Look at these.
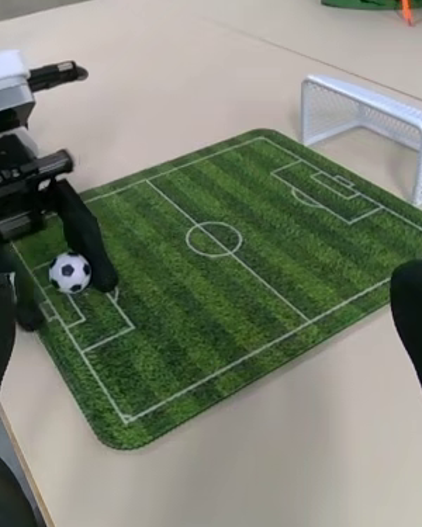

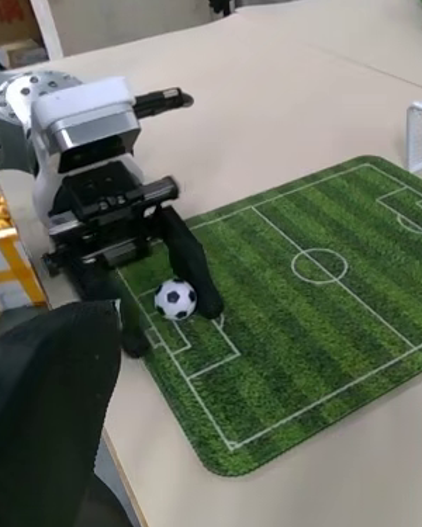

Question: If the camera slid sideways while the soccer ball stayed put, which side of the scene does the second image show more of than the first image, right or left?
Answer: left

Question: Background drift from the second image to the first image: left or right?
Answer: left

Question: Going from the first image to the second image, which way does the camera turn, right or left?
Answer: left

